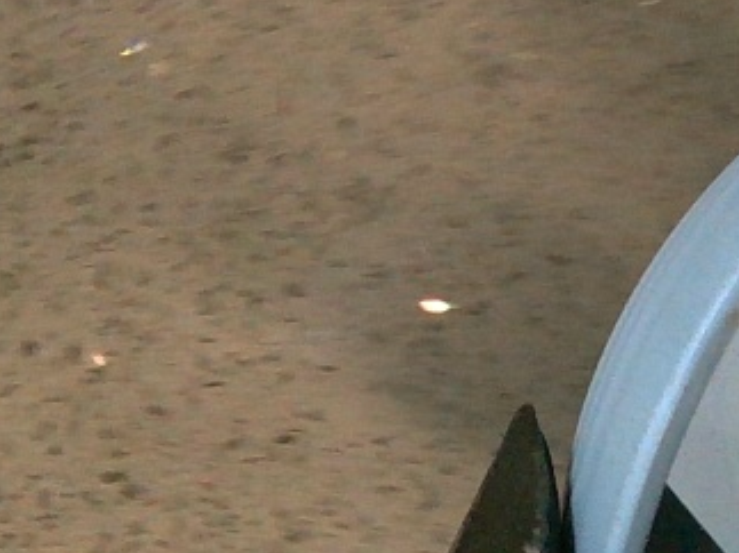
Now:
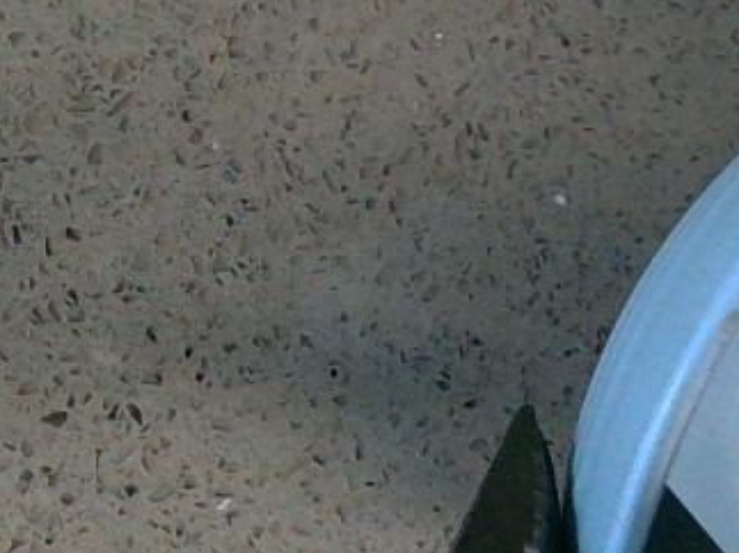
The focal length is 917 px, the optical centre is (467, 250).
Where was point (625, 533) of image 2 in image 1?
on the gripper
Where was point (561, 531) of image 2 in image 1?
on the gripper
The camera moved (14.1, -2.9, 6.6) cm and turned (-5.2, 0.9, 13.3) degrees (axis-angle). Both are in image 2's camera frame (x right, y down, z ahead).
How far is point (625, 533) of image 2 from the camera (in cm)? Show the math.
Match in image 1: it moves with the camera, so can't triangulate
Depth ≈ 7.1 cm
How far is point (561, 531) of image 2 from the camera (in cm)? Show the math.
Match in image 1: it moves with the camera, so can't triangulate
Depth ≈ 8.1 cm
